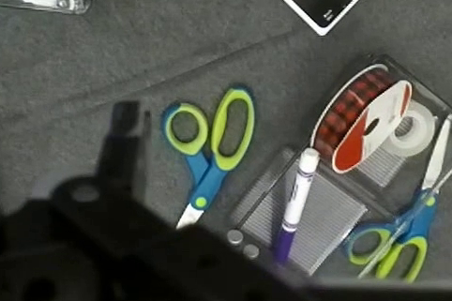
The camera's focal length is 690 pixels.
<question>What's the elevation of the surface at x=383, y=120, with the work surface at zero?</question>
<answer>It's 6.4 centimeters up.</answer>
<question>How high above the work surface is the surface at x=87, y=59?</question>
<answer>Its height is 0.0 centimeters.</answer>
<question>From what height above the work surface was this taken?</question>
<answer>It's 60.8 centimeters up.</answer>
